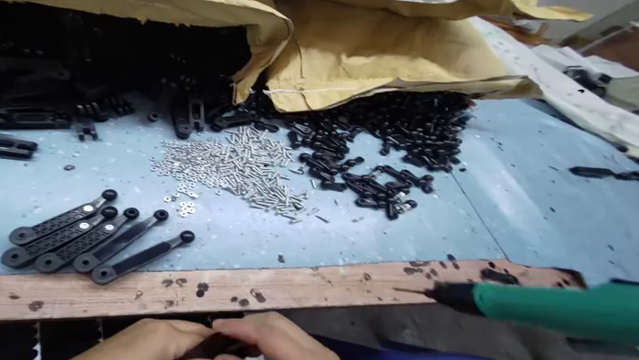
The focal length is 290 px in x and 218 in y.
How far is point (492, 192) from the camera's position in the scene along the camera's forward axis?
2.113ft

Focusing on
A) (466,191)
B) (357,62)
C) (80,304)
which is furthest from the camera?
(466,191)

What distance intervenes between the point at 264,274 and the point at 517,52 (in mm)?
1395

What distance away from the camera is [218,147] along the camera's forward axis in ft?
1.197

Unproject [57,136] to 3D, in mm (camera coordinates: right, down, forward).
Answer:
(-289, -63, 247)

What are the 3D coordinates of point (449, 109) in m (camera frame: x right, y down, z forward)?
(0.239, -0.190, 0.680)

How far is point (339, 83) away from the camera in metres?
0.485

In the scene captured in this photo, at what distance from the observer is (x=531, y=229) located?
24.96 inches

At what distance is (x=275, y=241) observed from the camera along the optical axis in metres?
0.348

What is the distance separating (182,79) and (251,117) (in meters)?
0.131

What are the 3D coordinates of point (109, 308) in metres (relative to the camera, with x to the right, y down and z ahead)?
(-0.174, 0.149, 0.218)

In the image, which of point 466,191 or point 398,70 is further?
point 466,191

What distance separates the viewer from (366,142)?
0.557 m

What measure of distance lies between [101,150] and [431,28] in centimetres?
59.3

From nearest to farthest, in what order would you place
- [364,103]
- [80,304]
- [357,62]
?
[80,304]
[357,62]
[364,103]

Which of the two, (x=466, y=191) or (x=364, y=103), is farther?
(x=466, y=191)

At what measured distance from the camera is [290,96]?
0.435 metres

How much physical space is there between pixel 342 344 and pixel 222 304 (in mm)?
584

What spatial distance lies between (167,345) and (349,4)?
0.625 meters

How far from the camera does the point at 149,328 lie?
194mm

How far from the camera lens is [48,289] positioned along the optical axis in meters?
0.195

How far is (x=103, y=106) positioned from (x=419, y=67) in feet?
1.591
